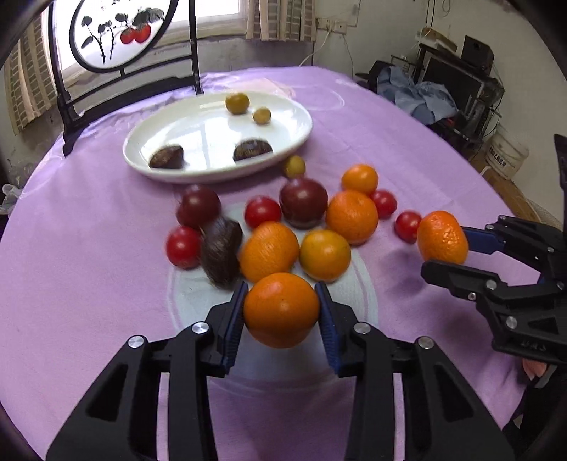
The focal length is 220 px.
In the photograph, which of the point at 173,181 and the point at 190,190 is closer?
the point at 190,190

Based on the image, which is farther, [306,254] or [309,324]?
[306,254]

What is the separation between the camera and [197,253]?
0.497ft

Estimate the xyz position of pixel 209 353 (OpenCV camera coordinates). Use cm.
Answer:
(-2.6, 4.4, 6.8)

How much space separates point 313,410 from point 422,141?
1.422ft

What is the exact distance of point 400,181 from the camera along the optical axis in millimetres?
240

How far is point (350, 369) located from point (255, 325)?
0.047 metres

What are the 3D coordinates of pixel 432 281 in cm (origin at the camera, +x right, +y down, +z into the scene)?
(9.6, 3.0, 11.1)

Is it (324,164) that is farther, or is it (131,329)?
(324,164)

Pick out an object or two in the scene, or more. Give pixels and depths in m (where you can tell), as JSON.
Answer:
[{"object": "dark brown fruit", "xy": [220, 254], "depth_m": 0.132}, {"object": "white oval plate", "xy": [142, 156], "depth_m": 0.230}, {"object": "small yellow fruit", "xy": [294, 166], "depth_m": 0.217}, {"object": "bucket", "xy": [507, 153]}]

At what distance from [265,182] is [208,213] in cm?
8.1

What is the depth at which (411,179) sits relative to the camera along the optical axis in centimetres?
24.3

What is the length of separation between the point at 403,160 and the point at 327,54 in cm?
111.5

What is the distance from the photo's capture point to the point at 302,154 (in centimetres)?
26.0

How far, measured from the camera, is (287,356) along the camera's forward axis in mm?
125

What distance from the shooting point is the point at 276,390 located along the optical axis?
110 millimetres

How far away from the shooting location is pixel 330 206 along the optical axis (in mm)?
171

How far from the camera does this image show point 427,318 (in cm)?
14.0
